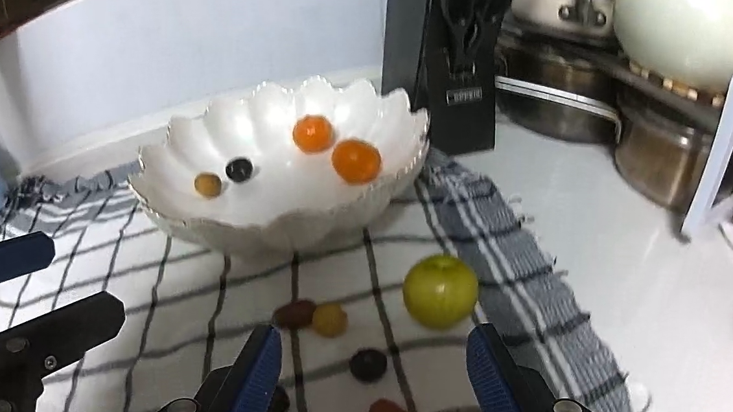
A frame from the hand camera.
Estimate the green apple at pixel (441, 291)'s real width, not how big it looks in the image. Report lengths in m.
0.047

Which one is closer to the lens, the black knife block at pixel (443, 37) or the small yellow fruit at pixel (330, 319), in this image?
small yellow fruit

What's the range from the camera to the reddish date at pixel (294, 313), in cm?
25.7

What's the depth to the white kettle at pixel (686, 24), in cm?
22.3

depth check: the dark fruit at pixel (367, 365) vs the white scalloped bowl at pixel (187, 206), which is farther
white scalloped bowl

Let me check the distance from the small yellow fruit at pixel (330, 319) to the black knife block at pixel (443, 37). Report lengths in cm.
27.9

